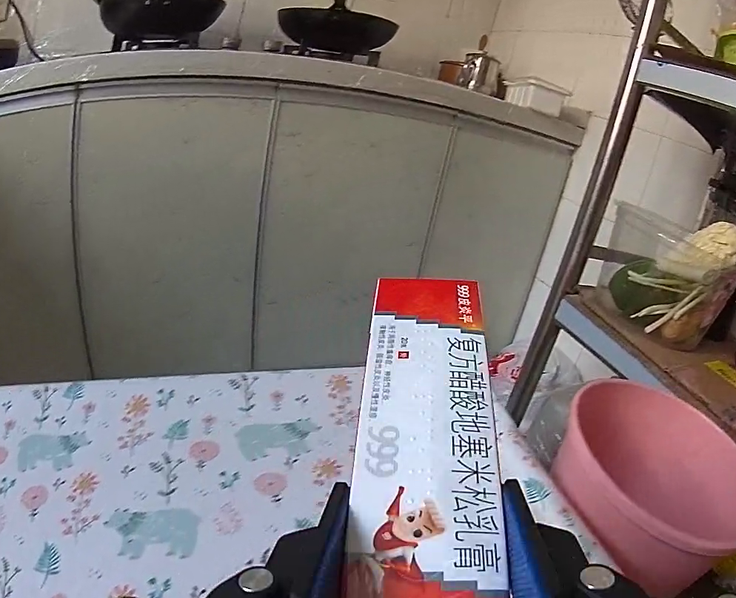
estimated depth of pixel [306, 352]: 111.5 cm
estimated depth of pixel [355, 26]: 96.0 cm
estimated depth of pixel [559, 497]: 30.1 cm
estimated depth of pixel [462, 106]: 94.7 cm
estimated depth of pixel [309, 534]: 9.2 cm
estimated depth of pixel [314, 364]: 114.0 cm
